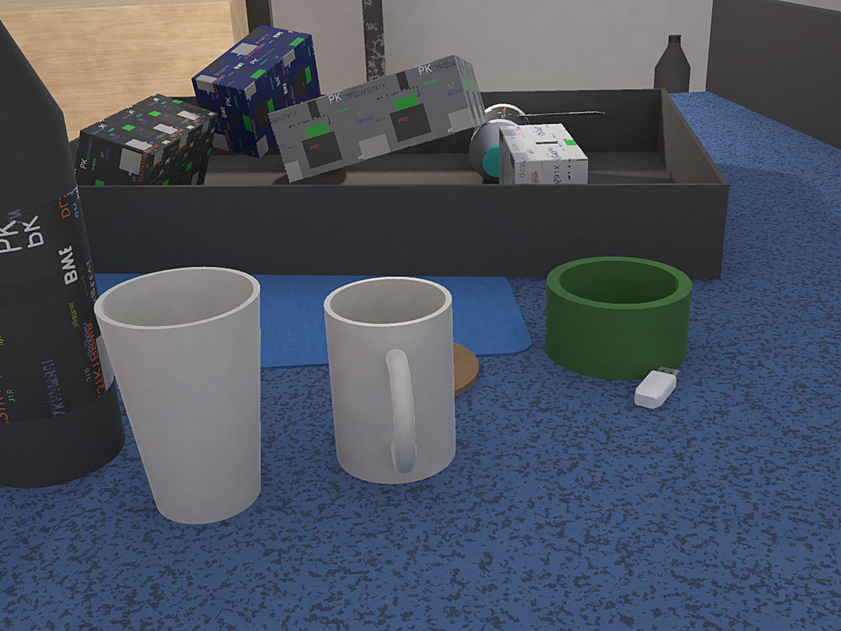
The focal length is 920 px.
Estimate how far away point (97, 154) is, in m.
0.766
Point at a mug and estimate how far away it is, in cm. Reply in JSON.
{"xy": [369, 383], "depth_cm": 45.6}
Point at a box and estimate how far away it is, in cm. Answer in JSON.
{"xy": [378, 117], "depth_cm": 76.2}
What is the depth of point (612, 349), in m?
0.566
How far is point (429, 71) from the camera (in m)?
0.749
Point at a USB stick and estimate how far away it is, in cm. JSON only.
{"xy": [656, 388], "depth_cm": 54.2}
